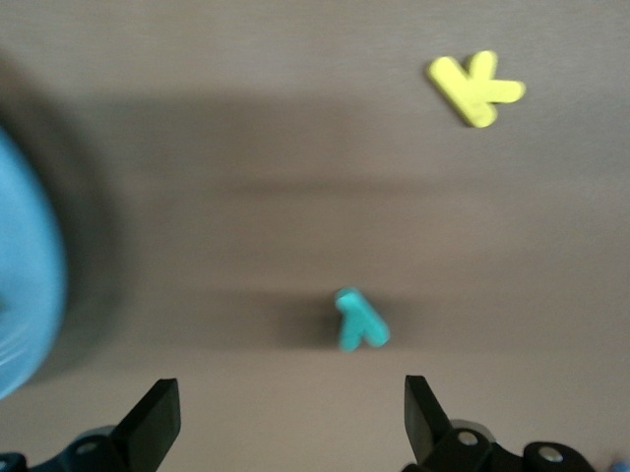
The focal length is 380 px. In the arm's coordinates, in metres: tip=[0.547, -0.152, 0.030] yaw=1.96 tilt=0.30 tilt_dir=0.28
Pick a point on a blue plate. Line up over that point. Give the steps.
Blue plate: at (33, 275)
Going straight down, the gripper lands at: (300, 331)
Offset right in the picture ≈ -0.126 m
Offset up in the picture ≈ 0.038 m
Picture right, in the arm's axes = (cos(yaw), sin(yaw)) = (cos(1.96), sin(1.96)) = (-0.379, 0.925)
Picture up, in the arm's axes = (-sin(yaw), cos(yaw)) = (-0.925, -0.379)
Move = offset right × picture right + offset up × picture up = -0.126 × (-0.379, 0.925) + 0.038 × (-0.925, -0.379) = (0.013, -0.131) m
New position = tip + move = (0.547, -0.152) + (0.013, -0.131) = (0.560, -0.283) m
Distance to move = √(0.013² + (-0.131)²) = 0.132 m
Lined up already (within 0.02 m)? 0.132 ≥ 0.02, so no
